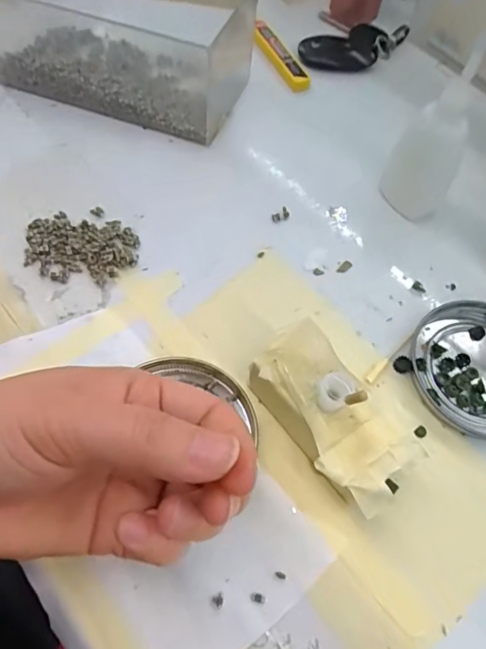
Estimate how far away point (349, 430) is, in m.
0.203
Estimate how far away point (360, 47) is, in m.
0.393
